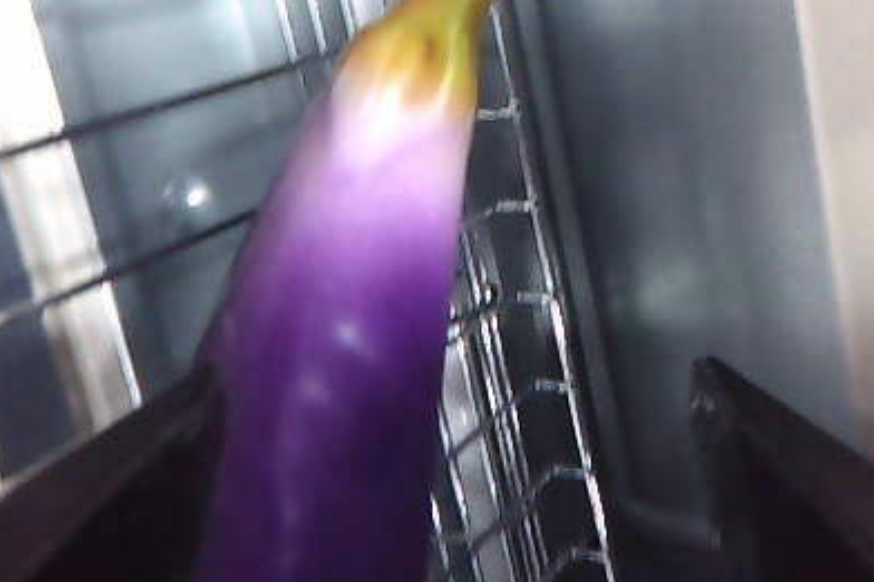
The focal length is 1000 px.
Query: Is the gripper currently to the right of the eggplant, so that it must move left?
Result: Yes
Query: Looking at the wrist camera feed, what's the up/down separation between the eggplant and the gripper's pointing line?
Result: Up 0.3 cm
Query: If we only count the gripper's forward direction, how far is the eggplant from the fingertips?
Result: 0.7 cm
